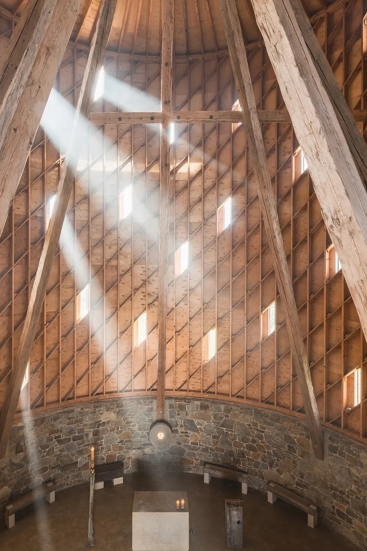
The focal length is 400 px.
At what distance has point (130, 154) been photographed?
30.5ft

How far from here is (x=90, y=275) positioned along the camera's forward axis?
29.9 feet

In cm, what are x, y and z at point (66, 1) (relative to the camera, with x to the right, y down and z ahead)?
(-74, -172, 241)

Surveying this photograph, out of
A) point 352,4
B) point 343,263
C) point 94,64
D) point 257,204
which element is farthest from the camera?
point 257,204

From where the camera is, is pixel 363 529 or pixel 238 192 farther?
pixel 238 192

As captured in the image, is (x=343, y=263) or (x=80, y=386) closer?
(x=343, y=263)

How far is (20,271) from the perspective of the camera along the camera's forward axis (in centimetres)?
805

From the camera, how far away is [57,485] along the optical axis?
29.1 feet

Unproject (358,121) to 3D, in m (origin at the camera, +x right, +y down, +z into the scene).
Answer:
(3.13, -2.76, 7.19)

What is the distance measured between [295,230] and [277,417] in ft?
13.3

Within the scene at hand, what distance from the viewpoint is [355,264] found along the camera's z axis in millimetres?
2027

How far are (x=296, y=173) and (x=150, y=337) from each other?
501 cm

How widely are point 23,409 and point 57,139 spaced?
585 centimetres

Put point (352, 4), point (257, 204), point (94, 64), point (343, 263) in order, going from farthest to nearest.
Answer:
point (257, 204) → point (352, 4) → point (94, 64) → point (343, 263)

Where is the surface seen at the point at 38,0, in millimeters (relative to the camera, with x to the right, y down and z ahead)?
(-960, -1813, 2520)

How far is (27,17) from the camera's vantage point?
261 centimetres

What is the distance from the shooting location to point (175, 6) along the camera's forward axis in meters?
7.93

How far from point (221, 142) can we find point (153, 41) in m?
2.82

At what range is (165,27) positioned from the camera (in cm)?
611

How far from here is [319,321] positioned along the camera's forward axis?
26.5ft

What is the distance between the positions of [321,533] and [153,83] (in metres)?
10.3

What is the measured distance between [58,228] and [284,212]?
15.9 feet

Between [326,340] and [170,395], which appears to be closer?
[326,340]
